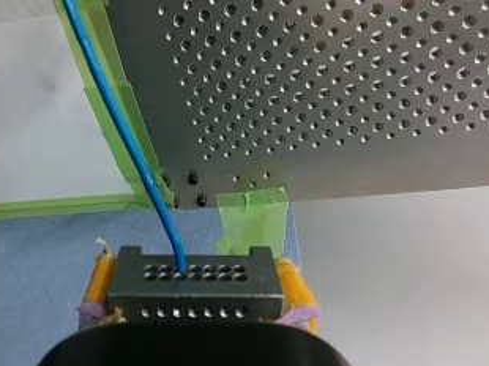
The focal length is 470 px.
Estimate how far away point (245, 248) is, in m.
0.480
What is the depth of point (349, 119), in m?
0.399
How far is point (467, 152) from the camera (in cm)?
40.3
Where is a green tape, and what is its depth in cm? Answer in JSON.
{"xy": [253, 210], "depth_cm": 48.8}
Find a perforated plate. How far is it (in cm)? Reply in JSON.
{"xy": [328, 98], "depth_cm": 38.9}
